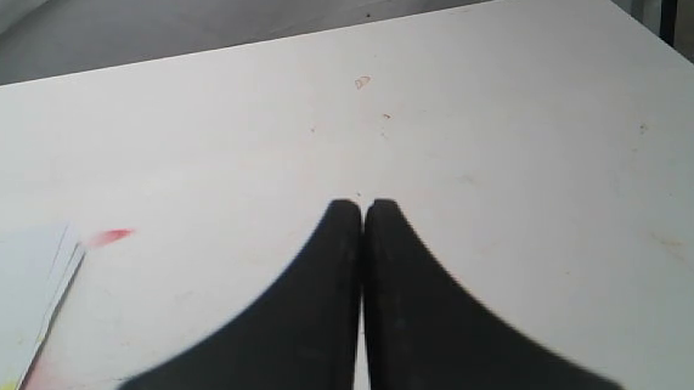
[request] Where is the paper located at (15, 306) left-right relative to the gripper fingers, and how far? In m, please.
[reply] 0.209 left
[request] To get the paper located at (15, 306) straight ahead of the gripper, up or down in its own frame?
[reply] down
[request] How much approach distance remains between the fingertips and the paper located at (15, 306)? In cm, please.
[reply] 20.9
